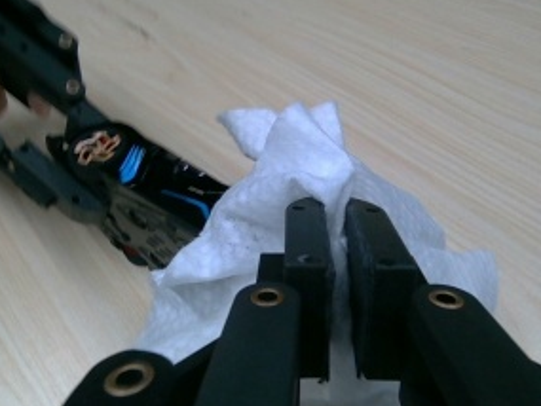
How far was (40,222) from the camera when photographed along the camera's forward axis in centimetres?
21.8

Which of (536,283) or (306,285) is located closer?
(306,285)

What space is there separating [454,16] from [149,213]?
0.32 meters

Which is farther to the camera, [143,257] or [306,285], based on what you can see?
[143,257]

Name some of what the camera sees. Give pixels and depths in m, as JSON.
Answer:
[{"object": "bunched white wipe", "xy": [287, 184], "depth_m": 0.105}]

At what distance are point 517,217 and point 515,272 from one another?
1.31 inches

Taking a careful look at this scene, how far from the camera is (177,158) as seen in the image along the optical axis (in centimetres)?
15.4

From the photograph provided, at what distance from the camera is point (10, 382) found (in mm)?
166

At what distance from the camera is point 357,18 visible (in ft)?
1.13

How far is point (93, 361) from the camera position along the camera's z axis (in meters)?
0.17

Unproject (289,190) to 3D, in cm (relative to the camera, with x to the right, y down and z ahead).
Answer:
(0.5, -0.3, 10.4)

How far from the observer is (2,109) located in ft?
0.72

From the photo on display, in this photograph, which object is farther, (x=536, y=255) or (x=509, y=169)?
(x=509, y=169)

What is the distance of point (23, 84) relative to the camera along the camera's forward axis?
0.19 meters

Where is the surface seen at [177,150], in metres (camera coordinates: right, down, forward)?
(-0.055, -0.031, 0.248)

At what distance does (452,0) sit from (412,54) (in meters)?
0.10

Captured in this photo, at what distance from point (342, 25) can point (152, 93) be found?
165 mm

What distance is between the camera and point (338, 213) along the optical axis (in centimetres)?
10.2
